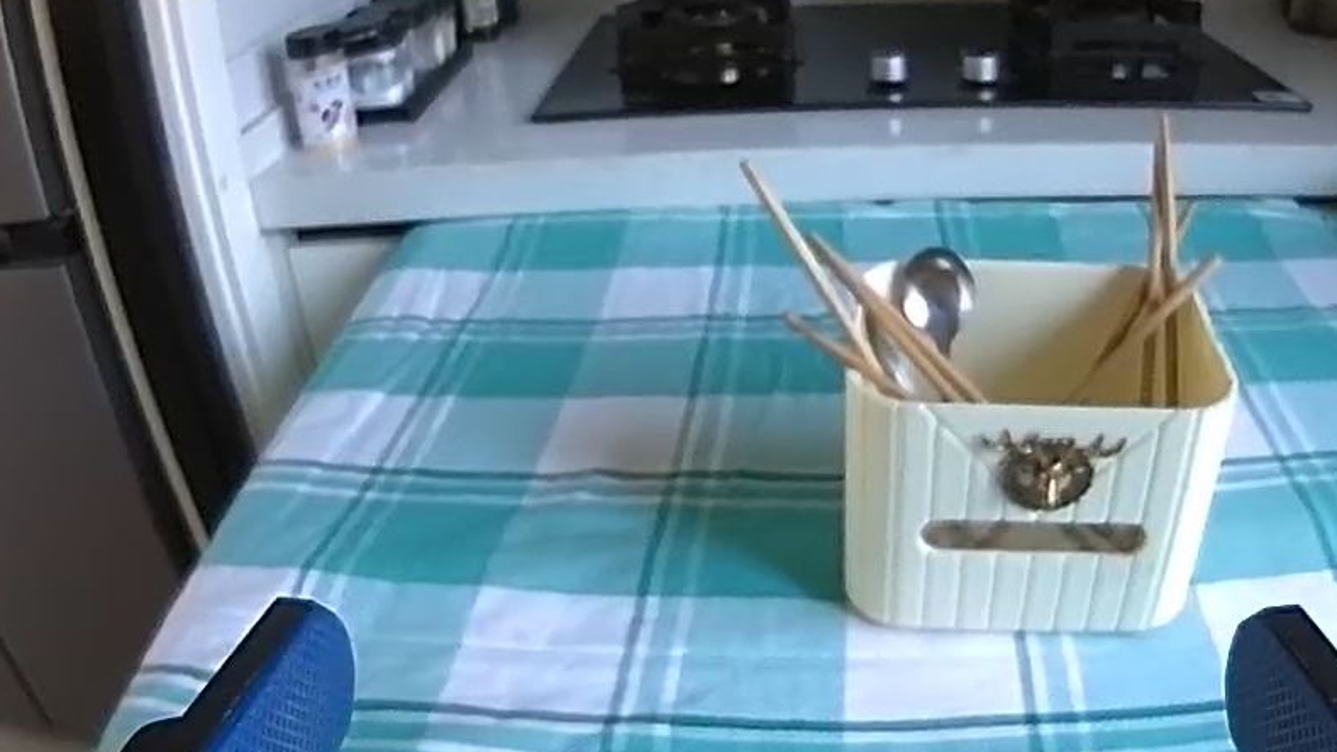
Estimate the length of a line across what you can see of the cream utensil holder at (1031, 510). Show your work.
Actual size: about 15.6 cm
Edges: (845, 442), (1222, 451)
Size in the image = sqrt((1222 - 845)^2 + (451 - 442)^2) = 377 px
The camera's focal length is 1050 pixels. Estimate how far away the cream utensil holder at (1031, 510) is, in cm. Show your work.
Depth = focal length * actual size / size in the image = 1050 * 15.6 / 377 = 43.4 cm
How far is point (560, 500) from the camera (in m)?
0.550
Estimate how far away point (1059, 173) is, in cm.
85.9
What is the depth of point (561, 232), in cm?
84.1
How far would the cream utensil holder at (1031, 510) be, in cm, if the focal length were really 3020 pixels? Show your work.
Depth = focal length * actual size / size in the image = 3020 * 15.6 / 377 = 125.0 cm
